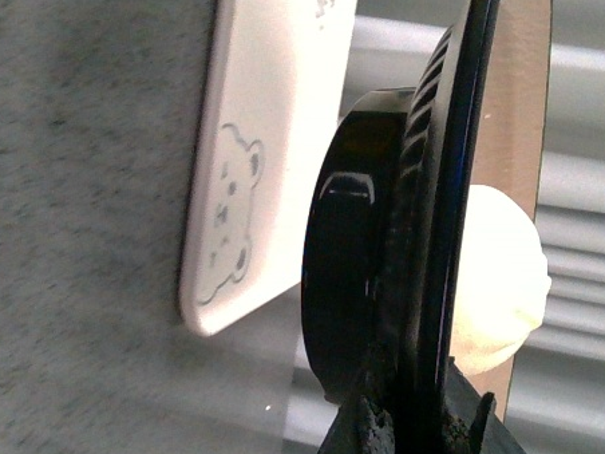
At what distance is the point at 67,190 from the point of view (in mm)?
203

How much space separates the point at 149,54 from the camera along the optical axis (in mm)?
239

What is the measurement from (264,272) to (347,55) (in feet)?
0.892

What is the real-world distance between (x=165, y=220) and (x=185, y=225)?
0.022m

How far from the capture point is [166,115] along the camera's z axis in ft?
0.854

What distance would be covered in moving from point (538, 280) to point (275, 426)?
1.623ft

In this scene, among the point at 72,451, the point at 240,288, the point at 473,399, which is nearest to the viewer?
the point at 473,399

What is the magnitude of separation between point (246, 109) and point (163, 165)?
9.8cm

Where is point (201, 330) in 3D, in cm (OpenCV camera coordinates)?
(-5.8, 6.0, 31.4)

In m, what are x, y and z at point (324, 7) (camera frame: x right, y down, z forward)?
(0.021, -0.200, 0.489)

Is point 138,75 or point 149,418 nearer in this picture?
point 138,75

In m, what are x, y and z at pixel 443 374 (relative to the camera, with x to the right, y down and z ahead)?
(0.021, 0.022, 0.076)

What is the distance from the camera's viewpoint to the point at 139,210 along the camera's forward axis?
0.252 m

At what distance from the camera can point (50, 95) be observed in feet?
0.616

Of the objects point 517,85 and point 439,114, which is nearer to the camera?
point 439,114

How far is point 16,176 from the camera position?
17.9 cm

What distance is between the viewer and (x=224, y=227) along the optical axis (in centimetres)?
34.3

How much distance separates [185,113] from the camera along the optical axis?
0.278 meters

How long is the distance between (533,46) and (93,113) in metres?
0.166

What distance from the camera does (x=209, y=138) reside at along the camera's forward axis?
0.293 metres

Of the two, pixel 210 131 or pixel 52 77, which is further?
pixel 210 131

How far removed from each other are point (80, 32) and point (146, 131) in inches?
2.23

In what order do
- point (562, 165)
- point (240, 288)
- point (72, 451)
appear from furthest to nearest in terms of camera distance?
1. point (562, 165)
2. point (240, 288)
3. point (72, 451)
